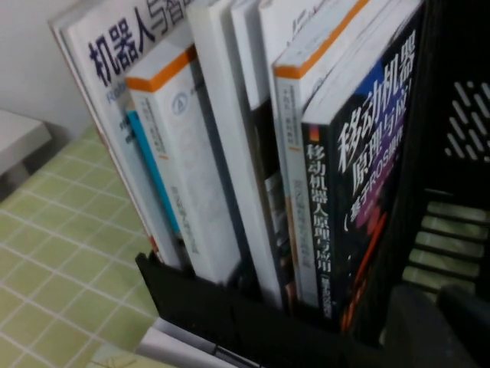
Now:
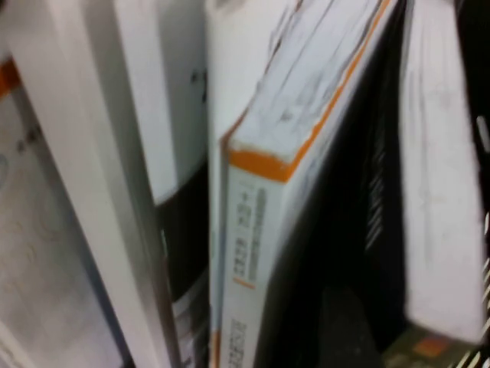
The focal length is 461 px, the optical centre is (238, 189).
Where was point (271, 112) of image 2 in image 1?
[293, 52]
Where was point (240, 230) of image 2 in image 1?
[286, 112]
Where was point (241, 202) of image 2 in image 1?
[284, 95]
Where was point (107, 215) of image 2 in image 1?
[228, 114]
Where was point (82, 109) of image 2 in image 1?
[216, 58]
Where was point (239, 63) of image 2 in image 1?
[275, 32]
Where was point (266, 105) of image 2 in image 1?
[291, 50]
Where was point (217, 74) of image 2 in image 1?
[266, 36]
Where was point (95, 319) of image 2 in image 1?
[225, 211]
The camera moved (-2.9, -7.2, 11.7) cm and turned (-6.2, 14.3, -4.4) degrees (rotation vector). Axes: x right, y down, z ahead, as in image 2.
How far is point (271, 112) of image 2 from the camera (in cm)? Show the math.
Same point in image 1: (293, 52)
Lens distortion: small
Without the rotation = (293, 52) rotated by (6.2, -14.3, 4.4) degrees = (190, -4)
Parallax in y = -4 - 112 = -116 px
Pixels from centre = -4 - 189 = -193 px
Depth = (focal length × move down - pixels from centre × move ahead) / parallax = (461 × (-7.2) - (-193) × 11.7) / (-116) = (-3319.2 - (-2258.1)) / (-116) = -1061.1 / (-116) = 9.1 cm
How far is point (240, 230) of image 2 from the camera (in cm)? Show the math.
Same point in image 1: (286, 112)
Lens distortion: small
Without the rotation = (286, 112) rotated by (6.2, -14.3, 4.4) degrees = (178, 59)
Parallax in y = 59 - 230 = -171 px
Pixels from centre = 59 - 189 = -130 px
Depth = (focal length × move down - pixels from centre × move ahead) / parallax = (461 × (-7.2) - (-130) × 11.7) / (-171) = (-3319.2 - (-1521)) / (-171) = -1798.2 / (-171) = 10.5 cm
